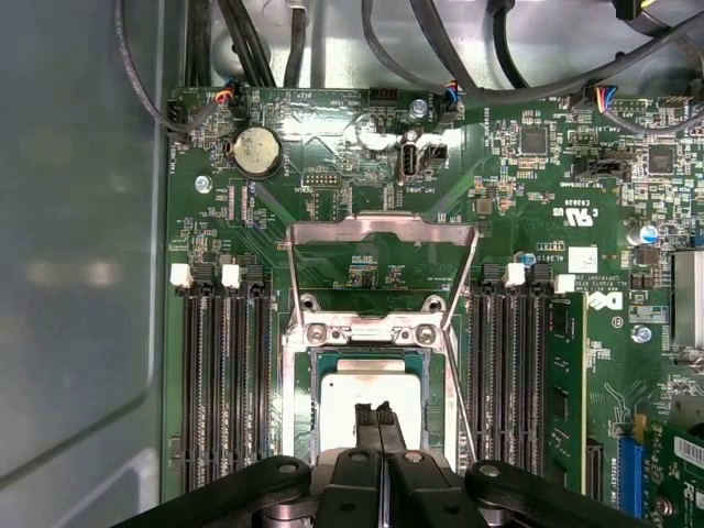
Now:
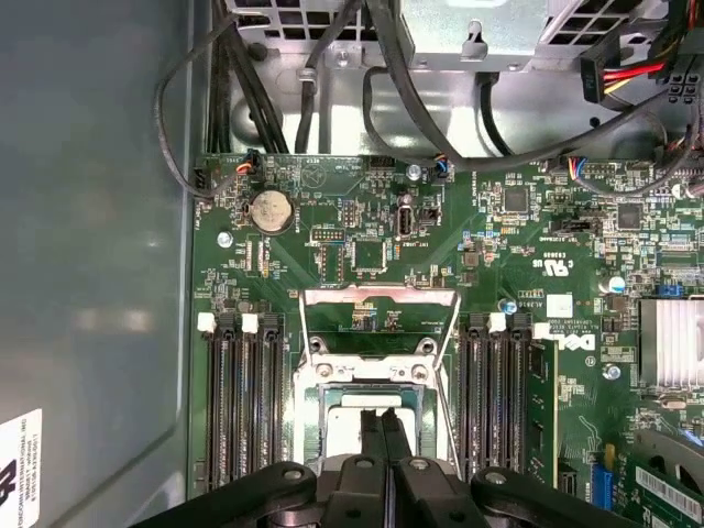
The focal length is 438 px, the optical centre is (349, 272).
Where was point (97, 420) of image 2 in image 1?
[36, 375]
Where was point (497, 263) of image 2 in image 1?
[513, 211]
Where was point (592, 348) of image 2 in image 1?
[619, 307]
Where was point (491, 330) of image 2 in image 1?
[507, 284]
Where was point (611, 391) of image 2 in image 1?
[640, 355]
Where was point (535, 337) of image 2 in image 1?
[558, 291]
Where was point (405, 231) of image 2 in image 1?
[409, 172]
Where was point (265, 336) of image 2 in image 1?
[249, 291]
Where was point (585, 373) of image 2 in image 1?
[612, 335]
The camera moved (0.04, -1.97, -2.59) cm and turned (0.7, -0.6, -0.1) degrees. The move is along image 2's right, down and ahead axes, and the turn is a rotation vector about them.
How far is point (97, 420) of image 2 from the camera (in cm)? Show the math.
Same point in image 1: (36, 375)
Lens distortion: small
With the camera's turn undone = (36, 375) rotated by (-0.7, 0.6, 0.1) degrees = (42, 379)
Shift in x = 42 - 97 = -55 px
Pixels from centre = 42 - 349 = -307 px
Depth = (focal length * move right - pixels from centre * move ahead) / shift = (438 * 0.04 - (-307) * (-2.59)) / (-55) = (17.52 - 795.13) / (-55) = -777.61 / (-55) = 14.1 cm
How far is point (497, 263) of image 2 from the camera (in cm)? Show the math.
Same point in image 1: (513, 211)
Lens distortion: small
With the camera's turn undone = (513, 211) rotated by (-0.7, 0.6, 0.1) degrees = (518, 217)
Shift in y = 217 - 263 = -46 px
Pixels from centre = 217 - 272 = -55 px
Depth = (focal length * move down - pixels from centre * move ahead) / shift = (438 * (-1.97) - (-55) * (-2.59)) / (-46) = (-862.86 - 142.45) / (-46) = -1005.31 / (-46) = 21.9 cm
